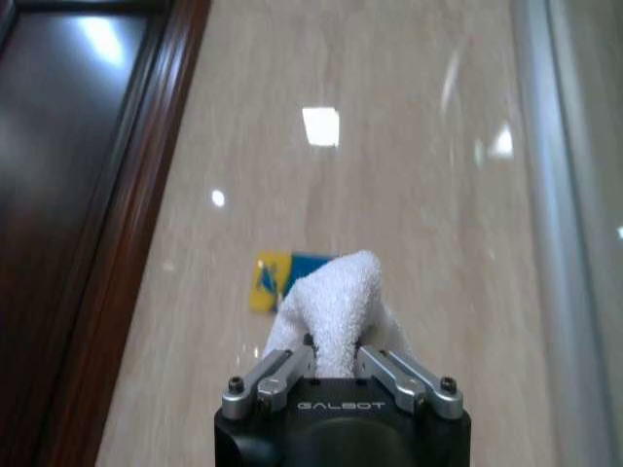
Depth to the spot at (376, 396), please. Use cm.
14.2 cm.
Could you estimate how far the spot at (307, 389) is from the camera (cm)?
14.8 cm.
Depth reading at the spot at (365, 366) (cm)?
16.9 cm.
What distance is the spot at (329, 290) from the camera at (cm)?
20.0 cm.
